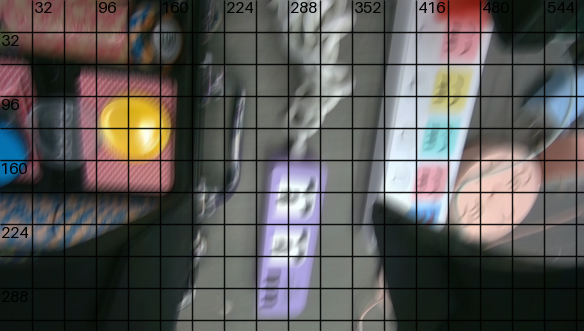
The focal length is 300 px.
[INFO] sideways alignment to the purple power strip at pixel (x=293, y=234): Right 0.5 cm
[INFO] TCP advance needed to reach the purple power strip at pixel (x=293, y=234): 4.5 cm
